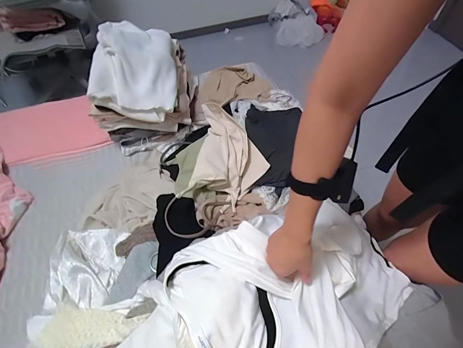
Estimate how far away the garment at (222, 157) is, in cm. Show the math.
Edge pixels: (214, 102), (182, 196)
Real size ≈ 26.2 cm
Size in pixels = √((214 - 182)² + (196 - 102)²) = 99 px
Focal length ≈ 280 px
Depth = focal length · real size / size in pixels = 280 · 26.2 / 99 = 74.1 cm
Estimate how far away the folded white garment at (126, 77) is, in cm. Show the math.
Edge pixels: (130, 22), (130, 118)
Real size ≈ 29.3 cm
Size in pixels = 118 - 22 = 96 px
Depth = focal length · real size / size in pixels = 280 · 29.3 / 96 = 85.5 cm
